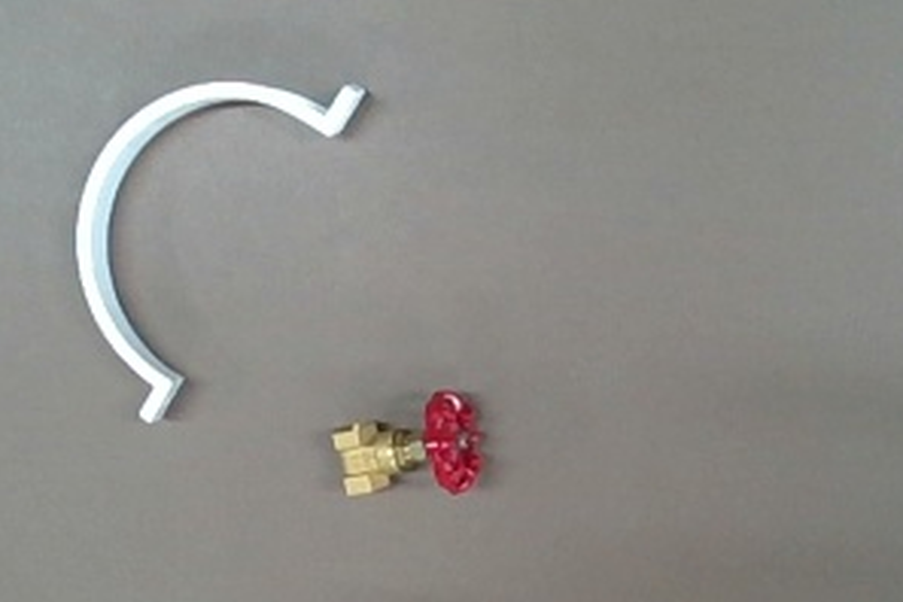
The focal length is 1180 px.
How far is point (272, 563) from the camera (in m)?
0.645
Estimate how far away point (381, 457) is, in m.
0.604
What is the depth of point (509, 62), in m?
0.584
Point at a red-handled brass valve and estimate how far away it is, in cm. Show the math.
Location: (378, 451)
Opposite edges: (345, 466), (481, 434)
Size in the image = sqrt((481 - 345)**2 + (466 - 434)**2) = 140 px
Actual size ~ 7.2 cm
Distance = focal length * actual size / size in the image = 1180 * 7.2 / 140 = 60.7 cm
